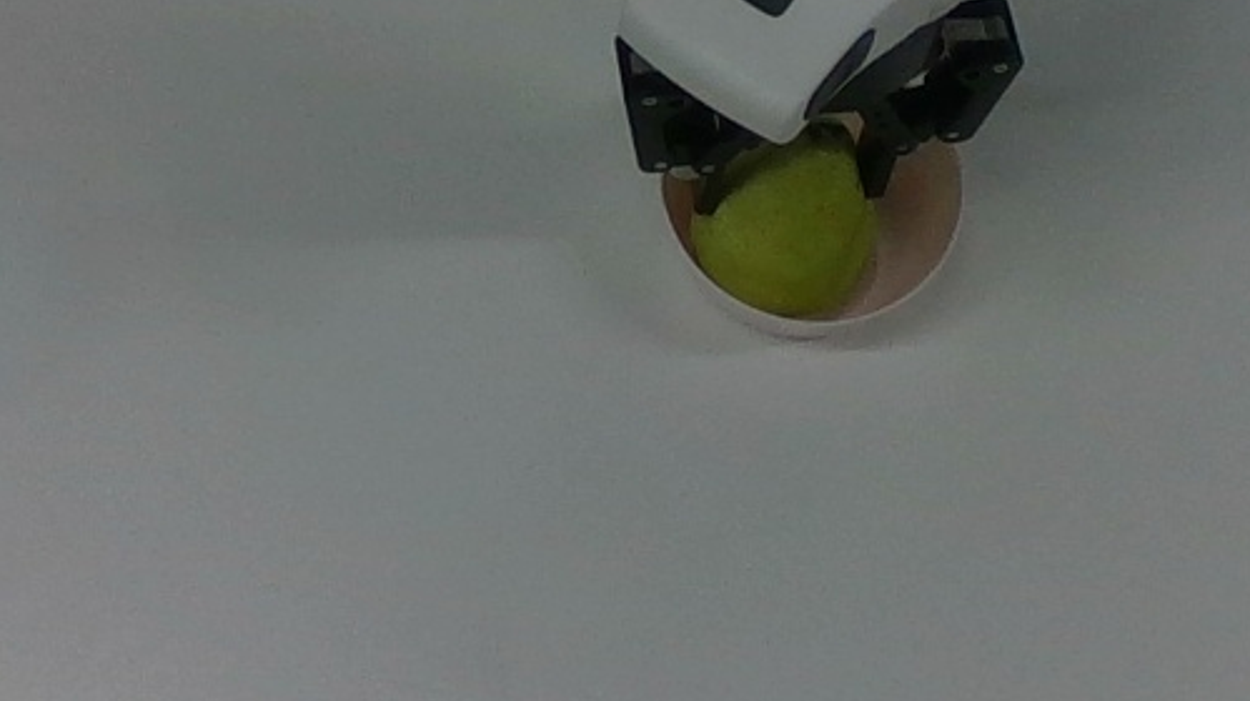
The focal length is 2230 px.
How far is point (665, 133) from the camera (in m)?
0.79
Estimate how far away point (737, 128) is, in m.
0.79
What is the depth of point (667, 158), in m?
0.81
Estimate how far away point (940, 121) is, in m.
0.81
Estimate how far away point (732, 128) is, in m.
0.79
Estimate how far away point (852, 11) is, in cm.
64.6
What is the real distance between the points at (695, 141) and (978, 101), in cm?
10.2
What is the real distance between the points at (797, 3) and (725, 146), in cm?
15.0
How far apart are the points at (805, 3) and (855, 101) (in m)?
0.09
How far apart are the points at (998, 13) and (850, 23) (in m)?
0.15
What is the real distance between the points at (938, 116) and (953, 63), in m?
0.04
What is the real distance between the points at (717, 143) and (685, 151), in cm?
1.7
